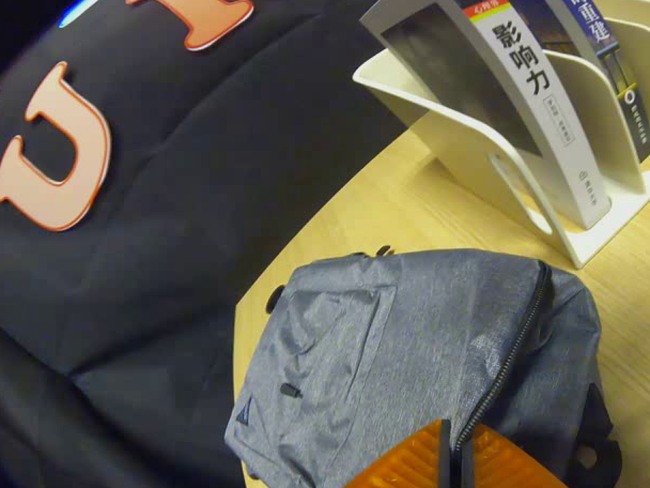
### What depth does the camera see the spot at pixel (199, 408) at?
It's roughly 71.2 centimetres from the lens.

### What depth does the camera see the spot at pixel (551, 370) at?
It's roughly 13.1 centimetres from the lens.

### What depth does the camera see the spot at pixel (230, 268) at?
It's roughly 68.5 centimetres from the lens.

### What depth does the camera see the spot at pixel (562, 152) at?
It's roughly 16.9 centimetres from the lens.

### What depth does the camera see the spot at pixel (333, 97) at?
It's roughly 54.8 centimetres from the lens.

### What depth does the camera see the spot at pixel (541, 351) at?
It's roughly 14.0 centimetres from the lens.

